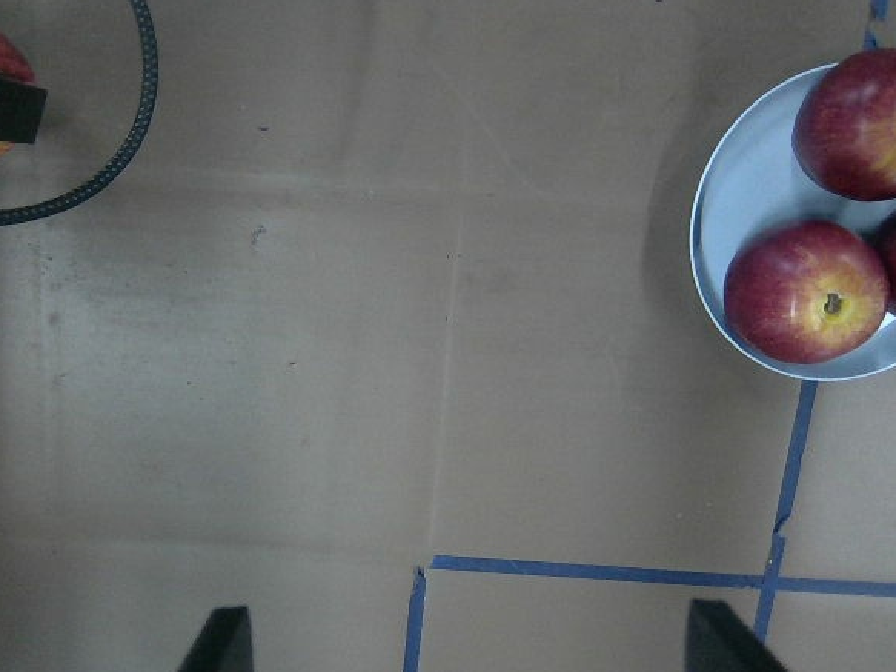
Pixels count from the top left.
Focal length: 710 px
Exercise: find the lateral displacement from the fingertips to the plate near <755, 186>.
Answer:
Right by 191 mm.
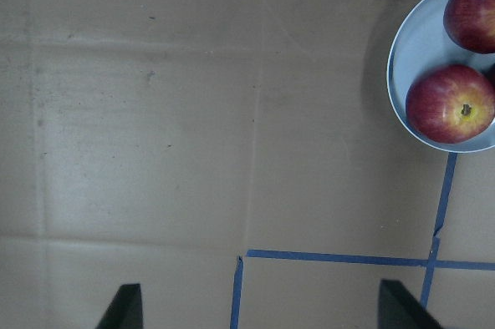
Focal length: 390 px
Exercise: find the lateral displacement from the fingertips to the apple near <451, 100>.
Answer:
Right by 197 mm.
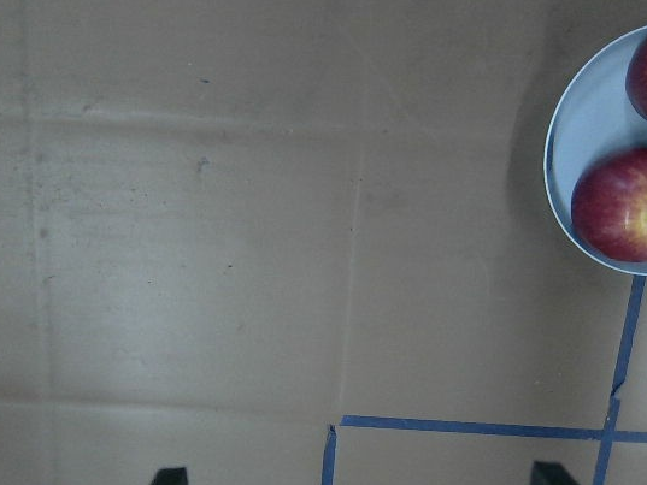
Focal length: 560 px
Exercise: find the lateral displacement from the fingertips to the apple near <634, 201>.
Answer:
Right by 196 mm.
